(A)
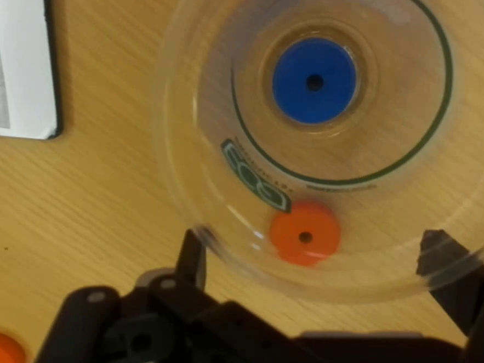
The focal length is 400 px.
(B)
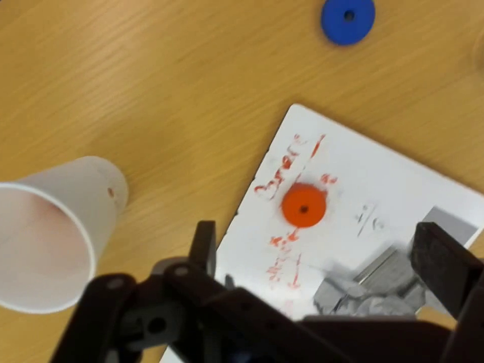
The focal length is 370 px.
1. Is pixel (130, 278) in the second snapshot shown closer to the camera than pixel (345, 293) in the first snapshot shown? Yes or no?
yes
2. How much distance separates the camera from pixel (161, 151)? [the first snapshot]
approx. 21.5 cm
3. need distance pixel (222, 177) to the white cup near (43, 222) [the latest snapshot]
approx. 14.7 cm
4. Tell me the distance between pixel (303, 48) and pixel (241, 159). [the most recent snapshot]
approx. 10.0 cm
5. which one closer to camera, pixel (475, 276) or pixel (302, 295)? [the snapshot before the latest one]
pixel (475, 276)
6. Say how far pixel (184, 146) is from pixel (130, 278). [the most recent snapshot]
approx. 20.9 cm
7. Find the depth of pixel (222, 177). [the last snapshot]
approx. 31.9 cm
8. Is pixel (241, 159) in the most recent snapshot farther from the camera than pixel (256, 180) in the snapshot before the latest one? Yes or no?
yes
